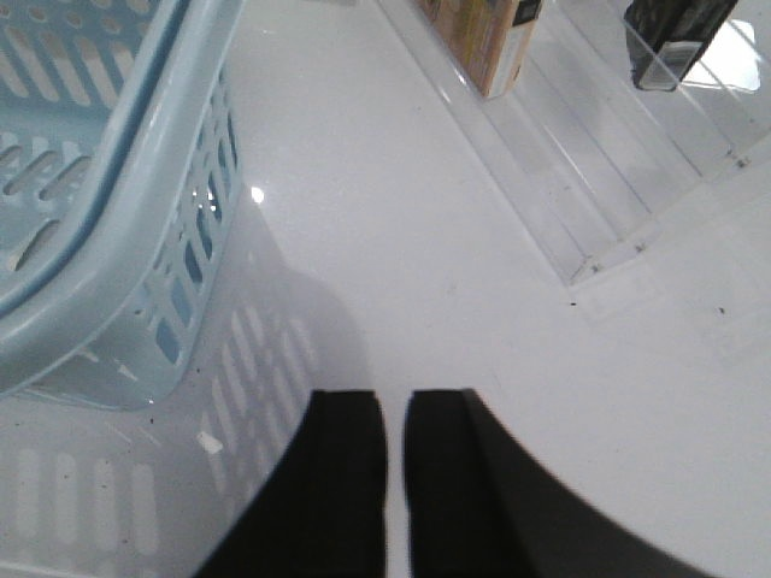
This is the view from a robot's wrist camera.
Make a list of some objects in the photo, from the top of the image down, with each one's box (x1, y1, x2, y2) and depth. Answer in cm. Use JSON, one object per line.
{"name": "light blue plastic basket", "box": [0, 0, 245, 408], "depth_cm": 15.5}
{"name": "small brown box", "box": [418, 0, 541, 98], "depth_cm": 36.8}
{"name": "clear acrylic tray", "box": [379, 0, 771, 283], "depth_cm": 39.6}

